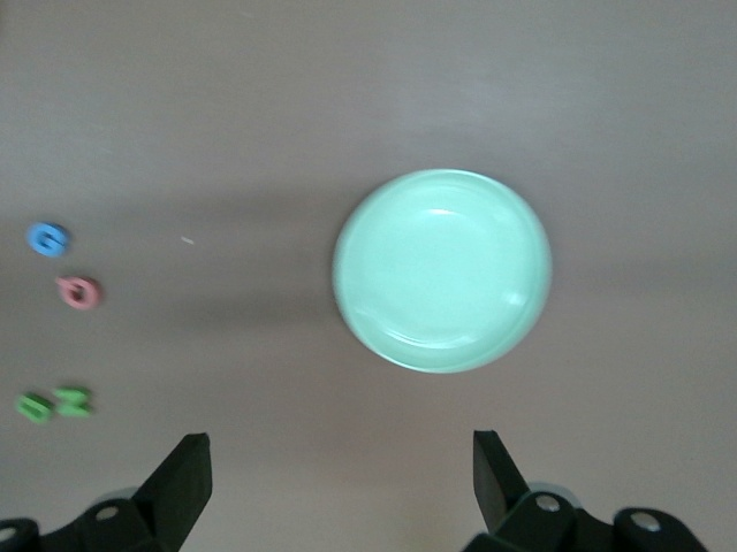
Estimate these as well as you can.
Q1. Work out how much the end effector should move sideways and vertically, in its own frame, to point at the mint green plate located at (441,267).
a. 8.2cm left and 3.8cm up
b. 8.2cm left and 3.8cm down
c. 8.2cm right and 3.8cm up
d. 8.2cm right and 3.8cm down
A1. c

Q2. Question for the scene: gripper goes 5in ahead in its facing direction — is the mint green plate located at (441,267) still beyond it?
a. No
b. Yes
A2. b

